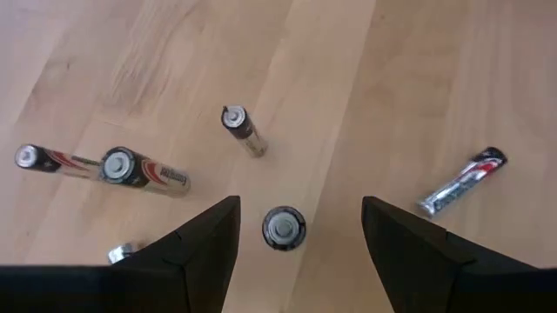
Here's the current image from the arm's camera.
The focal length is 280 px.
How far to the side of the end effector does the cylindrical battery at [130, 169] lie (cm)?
left 6.6
